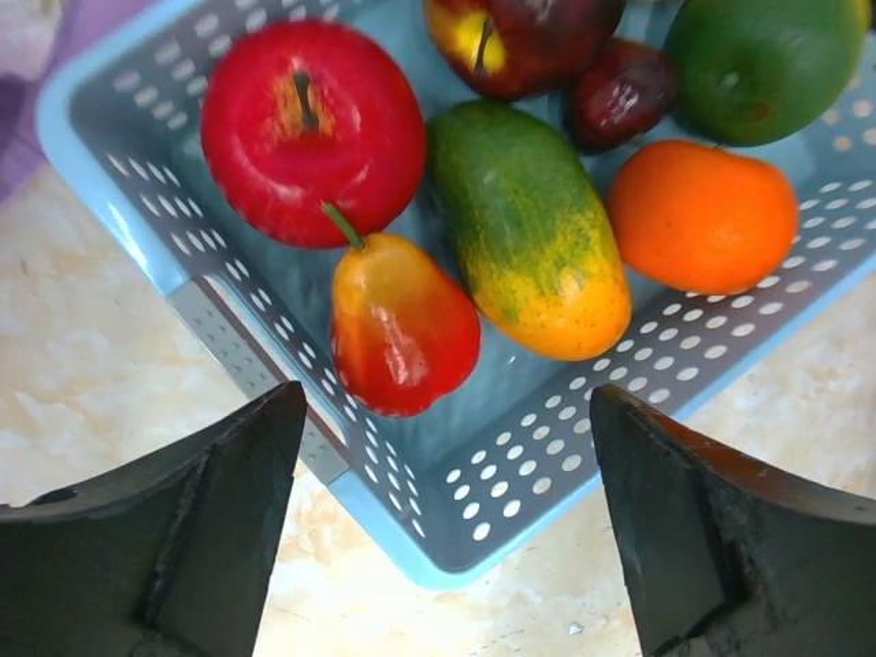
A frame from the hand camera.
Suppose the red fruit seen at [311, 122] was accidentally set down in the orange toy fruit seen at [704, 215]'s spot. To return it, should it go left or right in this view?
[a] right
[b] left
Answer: b
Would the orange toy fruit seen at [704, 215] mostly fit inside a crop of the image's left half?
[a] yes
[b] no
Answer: b
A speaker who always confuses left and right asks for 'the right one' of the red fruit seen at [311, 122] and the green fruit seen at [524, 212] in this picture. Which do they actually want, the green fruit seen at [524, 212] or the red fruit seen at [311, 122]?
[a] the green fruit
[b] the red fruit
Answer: b
